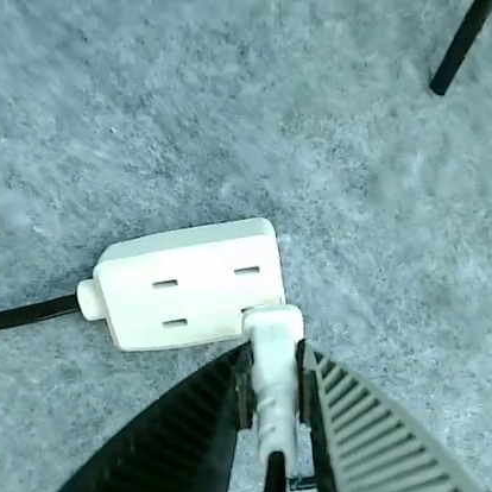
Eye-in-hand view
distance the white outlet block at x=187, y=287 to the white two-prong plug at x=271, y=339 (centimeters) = 2.7
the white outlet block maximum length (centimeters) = 5.6
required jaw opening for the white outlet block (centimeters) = 3.2
